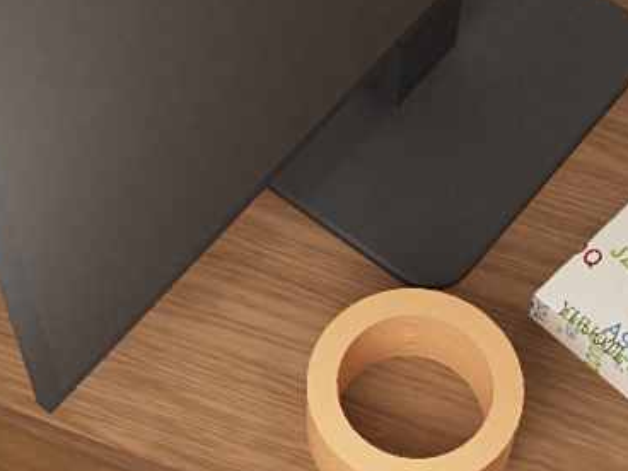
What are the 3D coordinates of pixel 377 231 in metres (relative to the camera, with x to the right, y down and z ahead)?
(0.034, -0.002, 0.913)

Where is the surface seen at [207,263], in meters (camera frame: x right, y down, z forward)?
(-0.057, 0.015, 0.914)

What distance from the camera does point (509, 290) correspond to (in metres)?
0.908

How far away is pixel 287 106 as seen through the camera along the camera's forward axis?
2.579ft

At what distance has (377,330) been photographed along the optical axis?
854mm

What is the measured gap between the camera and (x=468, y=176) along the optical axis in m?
0.930

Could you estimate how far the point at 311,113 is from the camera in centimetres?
81.7

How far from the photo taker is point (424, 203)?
0.922 meters

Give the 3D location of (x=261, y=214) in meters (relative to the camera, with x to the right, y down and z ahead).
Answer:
(-0.028, -0.012, 0.929)

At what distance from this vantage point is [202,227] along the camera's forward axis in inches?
30.96

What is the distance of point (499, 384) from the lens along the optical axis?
830mm

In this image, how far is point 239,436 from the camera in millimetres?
867
